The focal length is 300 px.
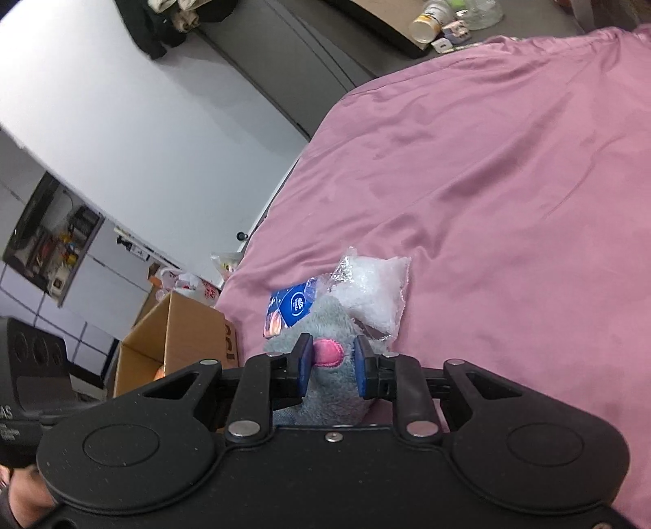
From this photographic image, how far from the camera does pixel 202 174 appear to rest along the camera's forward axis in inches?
49.19

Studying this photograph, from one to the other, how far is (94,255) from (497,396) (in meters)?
2.604

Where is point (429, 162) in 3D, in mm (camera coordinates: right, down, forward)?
(95, -107, 284)

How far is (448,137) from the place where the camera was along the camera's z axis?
0.282 meters

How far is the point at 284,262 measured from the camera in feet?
1.143

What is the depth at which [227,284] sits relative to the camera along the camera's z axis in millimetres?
425

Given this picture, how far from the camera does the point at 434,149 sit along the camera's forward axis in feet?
0.947

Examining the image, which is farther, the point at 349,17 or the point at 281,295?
the point at 349,17

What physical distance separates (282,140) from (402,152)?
134.9cm

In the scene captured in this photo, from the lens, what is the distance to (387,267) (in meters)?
0.227

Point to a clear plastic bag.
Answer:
(372, 291)

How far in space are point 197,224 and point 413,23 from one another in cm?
116.1

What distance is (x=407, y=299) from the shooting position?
0.746 feet

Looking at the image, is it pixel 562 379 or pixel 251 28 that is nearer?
pixel 562 379

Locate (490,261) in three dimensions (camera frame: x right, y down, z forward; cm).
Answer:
(11.0, -0.5, 19.5)

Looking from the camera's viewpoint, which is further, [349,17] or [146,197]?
[146,197]

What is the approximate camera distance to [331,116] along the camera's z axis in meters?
0.496

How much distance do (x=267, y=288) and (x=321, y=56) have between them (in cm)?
110.7
